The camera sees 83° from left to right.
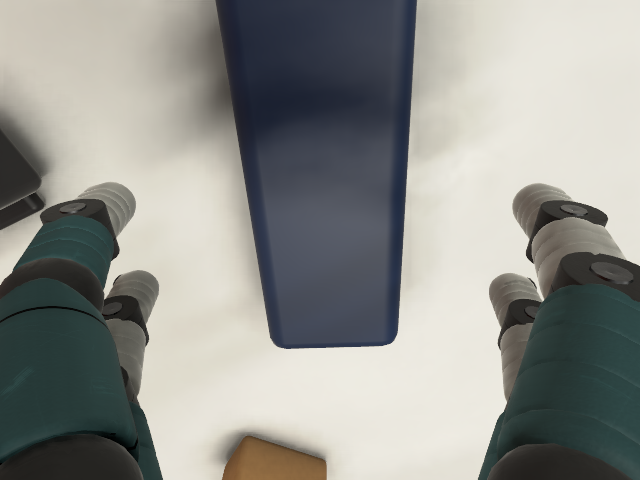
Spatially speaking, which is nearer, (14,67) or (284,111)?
(284,111)

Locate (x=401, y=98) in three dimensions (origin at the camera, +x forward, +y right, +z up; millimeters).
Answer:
(160, 36, 63)

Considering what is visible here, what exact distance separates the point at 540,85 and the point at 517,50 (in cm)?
2.4

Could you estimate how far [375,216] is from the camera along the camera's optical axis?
0.609ft

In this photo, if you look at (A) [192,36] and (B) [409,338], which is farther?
(B) [409,338]

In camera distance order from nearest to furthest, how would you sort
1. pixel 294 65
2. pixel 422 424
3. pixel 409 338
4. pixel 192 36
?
pixel 294 65 → pixel 192 36 → pixel 409 338 → pixel 422 424

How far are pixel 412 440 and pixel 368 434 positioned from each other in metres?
0.044

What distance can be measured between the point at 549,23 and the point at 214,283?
0.255 meters

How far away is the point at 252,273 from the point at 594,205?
231 mm

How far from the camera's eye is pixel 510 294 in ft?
0.425

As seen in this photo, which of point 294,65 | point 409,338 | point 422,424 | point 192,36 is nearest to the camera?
point 294,65

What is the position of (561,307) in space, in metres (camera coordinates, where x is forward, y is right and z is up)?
(0.066, 0.044, -0.012)

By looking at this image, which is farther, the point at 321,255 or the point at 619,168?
the point at 619,168

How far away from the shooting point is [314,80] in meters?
0.156

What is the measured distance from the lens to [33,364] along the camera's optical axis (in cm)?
5.1

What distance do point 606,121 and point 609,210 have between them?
0.060 meters

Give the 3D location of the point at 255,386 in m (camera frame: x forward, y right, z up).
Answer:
(0.317, -0.057, -0.129)

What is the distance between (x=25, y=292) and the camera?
0.066m

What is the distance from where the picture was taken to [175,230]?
0.806ft

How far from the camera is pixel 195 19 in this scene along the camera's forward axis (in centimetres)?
18.7

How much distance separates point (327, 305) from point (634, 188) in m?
0.205

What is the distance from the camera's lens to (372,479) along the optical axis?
380 mm

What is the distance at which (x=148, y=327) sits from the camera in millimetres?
287
